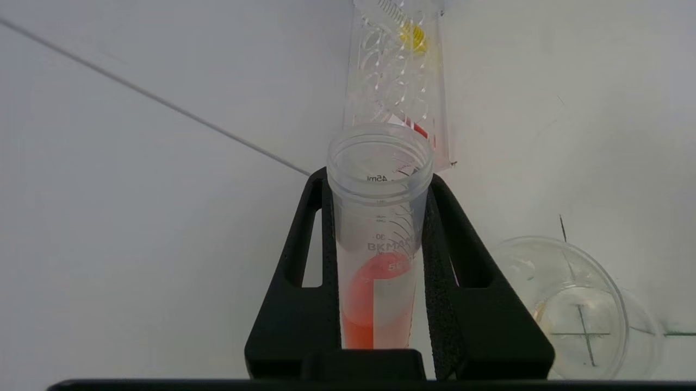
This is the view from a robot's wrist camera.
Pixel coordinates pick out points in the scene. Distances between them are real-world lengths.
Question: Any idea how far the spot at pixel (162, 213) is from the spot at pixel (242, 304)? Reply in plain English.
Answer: Around 123 mm.

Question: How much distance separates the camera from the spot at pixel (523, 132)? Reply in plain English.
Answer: Approximately 333 mm.

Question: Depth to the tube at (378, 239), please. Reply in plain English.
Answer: 116 mm from the camera.

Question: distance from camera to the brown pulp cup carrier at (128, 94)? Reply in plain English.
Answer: No brown pulp cup carrier in view, so I can't say.

